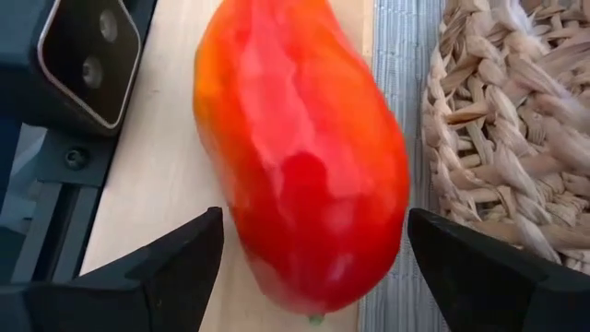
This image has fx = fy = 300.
the surface at [440, 304]/the surface at [186, 48] closer to camera - The surface at [440, 304].
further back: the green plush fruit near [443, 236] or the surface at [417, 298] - No green plush fruit visible.
lens-to-surface at [144, 100] distance - 12.0 cm.
pixel of the red-orange fruit - [300, 138]
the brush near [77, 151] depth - Brush not visible.
